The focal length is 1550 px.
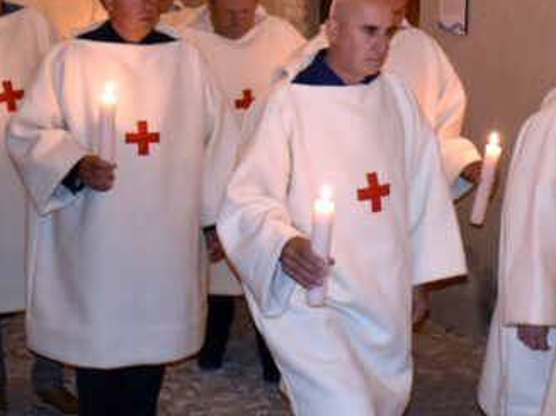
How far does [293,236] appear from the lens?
4813mm

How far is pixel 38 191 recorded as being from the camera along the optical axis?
5.75 meters

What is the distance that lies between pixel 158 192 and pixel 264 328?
3.55 ft

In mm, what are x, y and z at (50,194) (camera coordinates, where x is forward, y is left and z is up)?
(5753, 834, 51)

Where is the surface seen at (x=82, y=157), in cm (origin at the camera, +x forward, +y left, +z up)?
(569, 71, 19)

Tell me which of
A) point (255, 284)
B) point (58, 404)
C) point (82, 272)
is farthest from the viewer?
point (58, 404)

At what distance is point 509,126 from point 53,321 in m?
2.85

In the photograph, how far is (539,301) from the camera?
17.4 ft

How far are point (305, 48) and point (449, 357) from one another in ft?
9.92

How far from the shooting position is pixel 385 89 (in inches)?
211

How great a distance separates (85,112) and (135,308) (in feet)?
2.51

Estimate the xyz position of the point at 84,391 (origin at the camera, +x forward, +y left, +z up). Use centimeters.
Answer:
(589, 72, -69)

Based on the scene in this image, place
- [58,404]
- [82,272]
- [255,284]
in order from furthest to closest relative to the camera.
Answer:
[58,404] > [82,272] > [255,284]

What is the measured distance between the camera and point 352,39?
5.10 m

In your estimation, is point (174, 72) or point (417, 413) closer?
point (174, 72)

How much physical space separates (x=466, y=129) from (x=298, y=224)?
3.25 metres

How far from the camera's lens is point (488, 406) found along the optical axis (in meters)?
5.69

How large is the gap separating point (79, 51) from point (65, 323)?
1032 mm

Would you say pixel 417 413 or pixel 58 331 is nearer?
pixel 58 331

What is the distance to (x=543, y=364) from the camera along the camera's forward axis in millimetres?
5578

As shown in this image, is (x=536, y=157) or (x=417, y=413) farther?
(x=417, y=413)

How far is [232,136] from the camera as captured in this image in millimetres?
6119

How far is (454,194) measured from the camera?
698 centimetres
